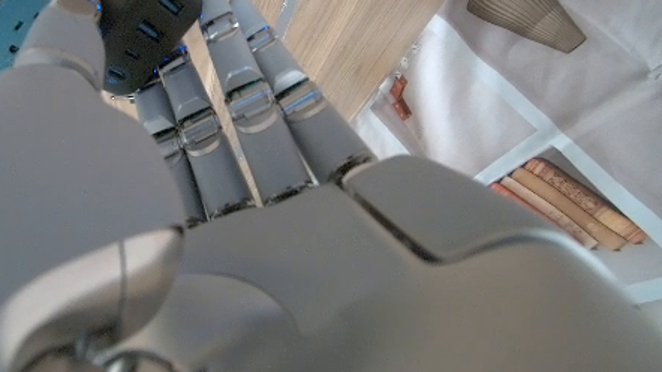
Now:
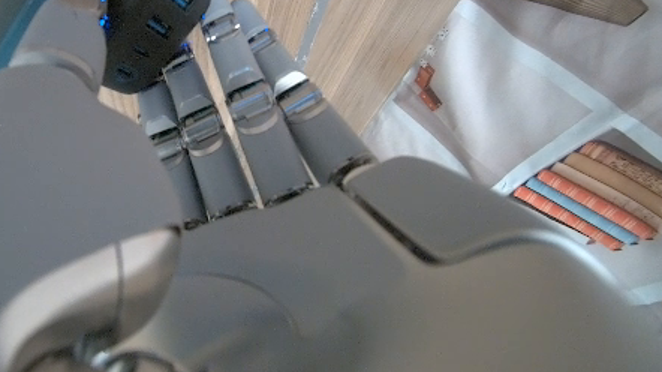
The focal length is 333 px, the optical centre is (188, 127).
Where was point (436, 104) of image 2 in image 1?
[406, 114]
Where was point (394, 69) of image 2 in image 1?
[369, 76]
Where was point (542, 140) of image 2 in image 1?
[495, 154]
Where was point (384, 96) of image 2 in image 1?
[361, 102]
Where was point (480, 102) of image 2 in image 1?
[444, 115]
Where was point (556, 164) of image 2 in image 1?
[505, 177]
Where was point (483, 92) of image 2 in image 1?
[447, 105]
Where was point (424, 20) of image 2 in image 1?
[397, 31]
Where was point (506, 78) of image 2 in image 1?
[468, 94]
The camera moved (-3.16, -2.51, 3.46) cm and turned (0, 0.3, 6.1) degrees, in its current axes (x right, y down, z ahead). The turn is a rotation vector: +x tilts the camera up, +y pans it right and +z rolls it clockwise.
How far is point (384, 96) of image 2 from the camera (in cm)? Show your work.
Same point in image 1: (361, 102)
Lens distortion: small
Corrected for the turn = (361, 102) rotated by (0, -0.3, -6.1) degrees = (355, 84)
Parallax in x = 355 - 384 = -29 px
Pixels from centre = 355 - 188 = 167 px
Depth = (focal length * move right - pixels from centre * move ahead) / parallax = (333 * (-3.16) - 167 * 3.46) / (-29) = (-1052.28 - 577.82) / (-29) = -1630.1 / (-29) = 56.2 cm
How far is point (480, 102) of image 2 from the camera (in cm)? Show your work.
Same point in image 1: (444, 115)
Lens distortion: small
Corrected for the turn = (444, 115) rotated by (0, -0.3, -6.1) degrees = (439, 88)
Parallax in x = 439 - 480 = -41 px
Pixels from centre = 439 - 188 = 251 px
Depth = (focal length * move right - pixels from centre * move ahead) / parallax = (333 * (-3.16) - 251 * 3.46) / (-41) = (-1052.28 - 868.46) / (-41) = -1920.74 / (-41) = 46.8 cm
